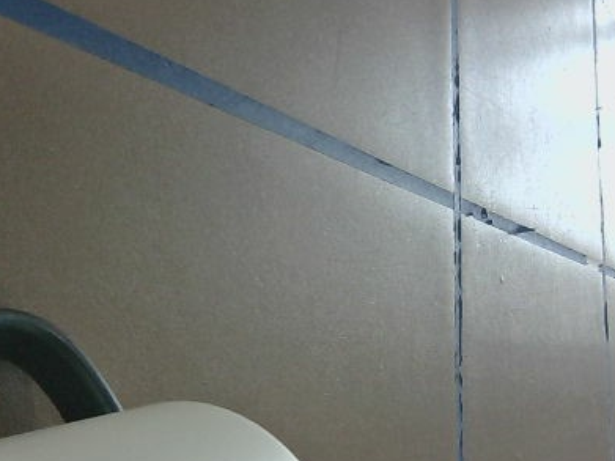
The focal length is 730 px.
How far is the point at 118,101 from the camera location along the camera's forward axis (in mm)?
234

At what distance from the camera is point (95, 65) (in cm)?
22.7

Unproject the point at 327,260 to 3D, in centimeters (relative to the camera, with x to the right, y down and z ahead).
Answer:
(0.9, 1.4, 33.4)

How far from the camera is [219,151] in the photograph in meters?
0.274

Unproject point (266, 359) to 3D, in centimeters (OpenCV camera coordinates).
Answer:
(-1.6, 5.1, 29.1)

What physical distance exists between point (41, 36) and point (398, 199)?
0.229 m

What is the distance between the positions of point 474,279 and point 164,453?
35.4 cm

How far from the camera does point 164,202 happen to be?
249 millimetres

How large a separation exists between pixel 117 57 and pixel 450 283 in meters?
0.273

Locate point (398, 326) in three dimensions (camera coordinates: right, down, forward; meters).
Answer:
(0.048, 0.050, 0.386)

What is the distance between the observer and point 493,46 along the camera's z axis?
0.538 meters

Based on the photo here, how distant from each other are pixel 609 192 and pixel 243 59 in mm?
639

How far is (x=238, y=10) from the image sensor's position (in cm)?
29.1

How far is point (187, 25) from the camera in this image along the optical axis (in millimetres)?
265

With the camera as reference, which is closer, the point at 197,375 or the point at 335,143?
the point at 197,375

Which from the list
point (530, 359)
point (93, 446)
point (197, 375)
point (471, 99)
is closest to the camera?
point (93, 446)

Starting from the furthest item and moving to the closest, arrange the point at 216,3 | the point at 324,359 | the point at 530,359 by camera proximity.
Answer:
1. the point at 530,359
2. the point at 324,359
3. the point at 216,3

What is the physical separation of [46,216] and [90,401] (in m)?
0.055

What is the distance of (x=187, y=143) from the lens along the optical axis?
260mm

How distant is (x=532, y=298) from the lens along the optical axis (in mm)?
573

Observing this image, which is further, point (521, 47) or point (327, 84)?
point (521, 47)

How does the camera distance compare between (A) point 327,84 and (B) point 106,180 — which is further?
(A) point 327,84

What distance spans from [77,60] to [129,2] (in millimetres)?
33
